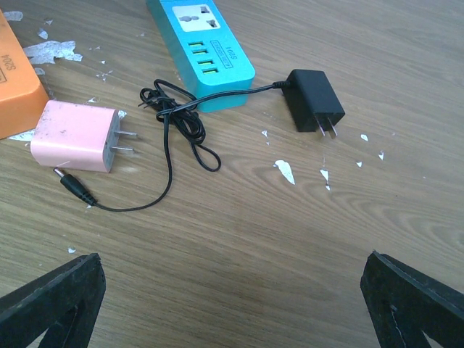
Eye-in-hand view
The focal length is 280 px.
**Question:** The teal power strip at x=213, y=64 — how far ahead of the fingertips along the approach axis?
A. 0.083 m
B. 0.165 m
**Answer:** B

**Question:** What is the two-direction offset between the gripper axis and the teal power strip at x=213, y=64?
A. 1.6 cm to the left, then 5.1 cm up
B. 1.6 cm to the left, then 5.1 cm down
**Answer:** A

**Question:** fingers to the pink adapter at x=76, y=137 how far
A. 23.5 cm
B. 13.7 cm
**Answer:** B

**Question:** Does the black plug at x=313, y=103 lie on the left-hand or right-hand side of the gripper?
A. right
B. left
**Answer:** A

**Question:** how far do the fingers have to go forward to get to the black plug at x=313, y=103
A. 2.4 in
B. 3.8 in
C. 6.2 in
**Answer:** C

